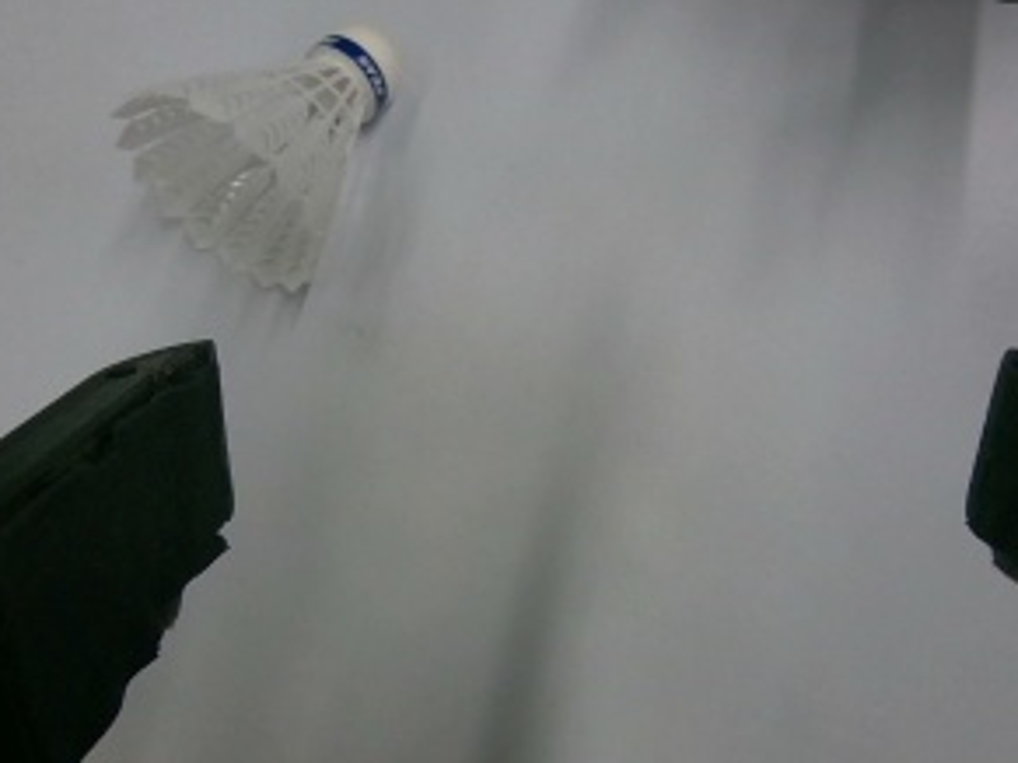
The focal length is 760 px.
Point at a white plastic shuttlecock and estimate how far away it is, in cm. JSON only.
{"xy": [243, 138], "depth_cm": 18.4}
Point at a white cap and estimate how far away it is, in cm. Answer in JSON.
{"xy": [355, 43], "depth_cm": 21.9}
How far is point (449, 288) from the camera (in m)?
0.225
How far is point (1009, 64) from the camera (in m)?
0.252
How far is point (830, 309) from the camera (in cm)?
22.6
